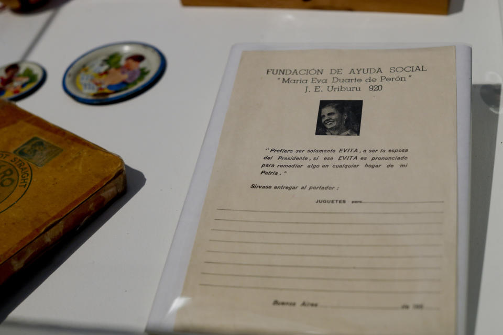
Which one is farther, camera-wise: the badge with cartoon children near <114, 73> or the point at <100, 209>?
the badge with cartoon children near <114, 73>
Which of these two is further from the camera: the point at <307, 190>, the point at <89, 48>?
the point at <89, 48>
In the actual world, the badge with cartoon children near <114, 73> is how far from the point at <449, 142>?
approximately 233 mm
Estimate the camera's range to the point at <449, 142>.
approximately 406 mm
